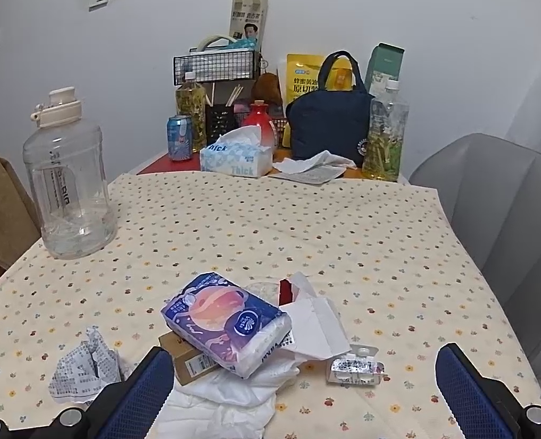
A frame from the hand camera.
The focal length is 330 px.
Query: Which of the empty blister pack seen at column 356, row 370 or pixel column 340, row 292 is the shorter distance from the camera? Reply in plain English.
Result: The nearer to the camera, of the empty blister pack seen at column 356, row 370 and pixel column 340, row 292, is the empty blister pack seen at column 356, row 370.
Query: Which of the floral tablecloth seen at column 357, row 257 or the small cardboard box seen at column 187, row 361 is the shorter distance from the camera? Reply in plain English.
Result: The nearer to the camera, of the floral tablecloth seen at column 357, row 257 and the small cardboard box seen at column 187, row 361, is the small cardboard box.
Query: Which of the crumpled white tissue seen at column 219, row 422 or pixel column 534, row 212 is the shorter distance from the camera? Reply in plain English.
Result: The nearer to the camera, of the crumpled white tissue seen at column 219, row 422 and pixel column 534, row 212, is the crumpled white tissue seen at column 219, row 422.
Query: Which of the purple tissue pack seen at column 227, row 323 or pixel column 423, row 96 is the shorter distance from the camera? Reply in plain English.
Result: The nearer to the camera, of the purple tissue pack seen at column 227, row 323 and pixel column 423, row 96, is the purple tissue pack seen at column 227, row 323.
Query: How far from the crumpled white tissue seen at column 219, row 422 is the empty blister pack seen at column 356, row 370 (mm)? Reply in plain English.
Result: The distance from the empty blister pack seen at column 356, row 370 to the crumpled white tissue seen at column 219, row 422 is 108 mm.
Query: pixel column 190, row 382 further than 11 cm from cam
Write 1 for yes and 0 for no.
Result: 1
